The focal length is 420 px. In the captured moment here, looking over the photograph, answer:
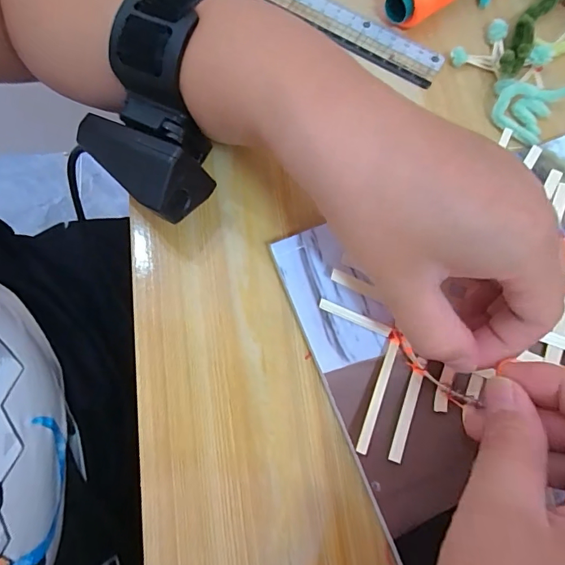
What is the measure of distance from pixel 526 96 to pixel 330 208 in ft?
0.587

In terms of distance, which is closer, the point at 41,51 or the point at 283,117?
the point at 283,117

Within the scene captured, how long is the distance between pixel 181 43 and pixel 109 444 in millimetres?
303

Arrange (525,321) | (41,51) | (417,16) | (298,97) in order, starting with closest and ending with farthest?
(298,97)
(525,321)
(41,51)
(417,16)

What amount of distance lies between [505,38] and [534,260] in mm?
200

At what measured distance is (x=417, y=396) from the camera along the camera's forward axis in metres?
0.206

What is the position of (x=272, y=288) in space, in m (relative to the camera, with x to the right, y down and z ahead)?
(-0.006, 0.003, 0.219)

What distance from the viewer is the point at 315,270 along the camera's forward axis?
21.4 cm

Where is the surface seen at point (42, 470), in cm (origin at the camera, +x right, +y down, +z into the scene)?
(-14.3, 11.0, 25.7)

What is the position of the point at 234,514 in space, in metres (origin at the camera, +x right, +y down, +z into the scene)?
(-0.022, 0.102, 0.197)

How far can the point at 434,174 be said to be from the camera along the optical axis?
0.137 meters

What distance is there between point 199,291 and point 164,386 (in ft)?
0.158

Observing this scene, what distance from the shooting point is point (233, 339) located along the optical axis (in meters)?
0.213

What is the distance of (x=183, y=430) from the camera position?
0.203 meters

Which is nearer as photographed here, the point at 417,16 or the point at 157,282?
the point at 157,282

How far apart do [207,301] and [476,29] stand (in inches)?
9.86

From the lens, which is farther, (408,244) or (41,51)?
(41,51)

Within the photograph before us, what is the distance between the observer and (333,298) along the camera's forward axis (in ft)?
0.697

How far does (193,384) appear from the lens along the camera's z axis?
0.679ft

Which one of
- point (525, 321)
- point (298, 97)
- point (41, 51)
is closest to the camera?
point (298, 97)

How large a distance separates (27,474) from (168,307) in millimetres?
135

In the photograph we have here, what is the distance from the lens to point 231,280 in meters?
0.219

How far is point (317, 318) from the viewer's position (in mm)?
211
